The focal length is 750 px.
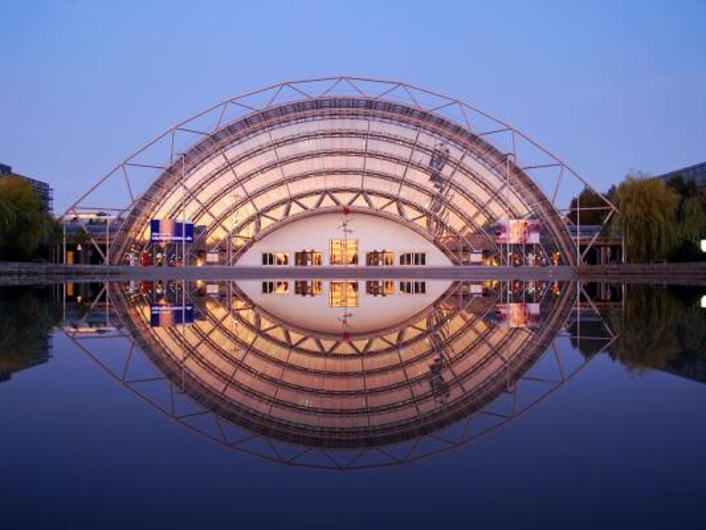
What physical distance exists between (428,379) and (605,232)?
216ft

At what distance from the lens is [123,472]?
4420 mm

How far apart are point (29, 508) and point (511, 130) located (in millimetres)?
68490

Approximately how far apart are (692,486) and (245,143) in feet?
242

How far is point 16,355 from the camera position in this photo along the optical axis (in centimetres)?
978

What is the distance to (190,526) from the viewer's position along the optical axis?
11.7ft

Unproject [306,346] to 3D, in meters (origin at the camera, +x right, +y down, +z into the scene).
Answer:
(-0.75, 1.32, 12.10)

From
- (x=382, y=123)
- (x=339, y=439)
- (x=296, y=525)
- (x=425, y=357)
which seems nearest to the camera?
(x=296, y=525)

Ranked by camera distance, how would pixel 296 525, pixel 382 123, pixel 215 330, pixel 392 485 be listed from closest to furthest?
pixel 296 525 → pixel 392 485 → pixel 215 330 → pixel 382 123

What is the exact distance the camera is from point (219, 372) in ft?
29.0

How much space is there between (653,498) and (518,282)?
4613cm

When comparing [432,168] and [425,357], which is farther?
[432,168]

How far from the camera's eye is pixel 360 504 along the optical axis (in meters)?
3.99

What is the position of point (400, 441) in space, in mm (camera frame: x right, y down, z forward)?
(346, 1285, 5431)

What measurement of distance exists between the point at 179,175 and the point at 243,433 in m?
72.9

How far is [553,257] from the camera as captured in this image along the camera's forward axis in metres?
78.0

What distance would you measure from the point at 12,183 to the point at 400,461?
212ft

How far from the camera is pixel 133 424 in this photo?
19.3 ft

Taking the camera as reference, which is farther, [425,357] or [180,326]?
[180,326]

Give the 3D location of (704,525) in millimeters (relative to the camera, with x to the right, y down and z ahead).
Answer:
(1674, 1242, 3599)

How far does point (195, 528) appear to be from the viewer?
3549 mm

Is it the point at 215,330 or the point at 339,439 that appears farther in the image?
the point at 215,330

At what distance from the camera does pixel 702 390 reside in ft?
24.2
